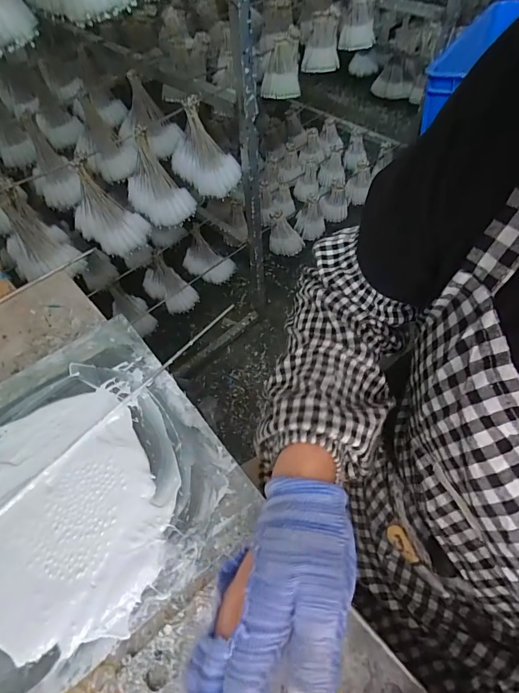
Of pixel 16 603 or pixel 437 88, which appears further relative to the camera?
pixel 437 88

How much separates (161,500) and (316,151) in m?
1.410

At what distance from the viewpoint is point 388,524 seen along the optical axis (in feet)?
1.423

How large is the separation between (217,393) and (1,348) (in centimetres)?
75.2

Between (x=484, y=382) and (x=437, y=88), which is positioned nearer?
(x=484, y=382)

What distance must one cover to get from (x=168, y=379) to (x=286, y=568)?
33.1cm

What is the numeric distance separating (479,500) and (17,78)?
1367 millimetres

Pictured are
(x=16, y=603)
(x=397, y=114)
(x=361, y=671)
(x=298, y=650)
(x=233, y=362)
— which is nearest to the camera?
(x=298, y=650)

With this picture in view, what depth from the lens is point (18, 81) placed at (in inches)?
41.15

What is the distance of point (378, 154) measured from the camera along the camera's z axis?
134.9 centimetres

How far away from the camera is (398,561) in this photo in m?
0.432

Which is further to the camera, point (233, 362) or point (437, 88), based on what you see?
point (233, 362)

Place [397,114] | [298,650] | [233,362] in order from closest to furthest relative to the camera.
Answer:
[298,650], [233,362], [397,114]

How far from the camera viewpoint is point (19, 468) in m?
0.446

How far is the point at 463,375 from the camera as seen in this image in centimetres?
24.4

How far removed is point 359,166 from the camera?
4.271ft

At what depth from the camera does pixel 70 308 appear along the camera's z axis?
58.6cm

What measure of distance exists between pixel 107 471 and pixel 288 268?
1.217 meters

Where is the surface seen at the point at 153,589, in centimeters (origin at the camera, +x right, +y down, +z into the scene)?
(-10.1, 23.2, 37.5)

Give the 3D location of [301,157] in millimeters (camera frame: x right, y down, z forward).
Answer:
(154, -697, 1449)

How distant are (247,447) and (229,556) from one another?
770mm

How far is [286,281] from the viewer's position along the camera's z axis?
1518 mm

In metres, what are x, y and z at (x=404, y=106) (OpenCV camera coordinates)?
(0.731, -1.209, 1.981)
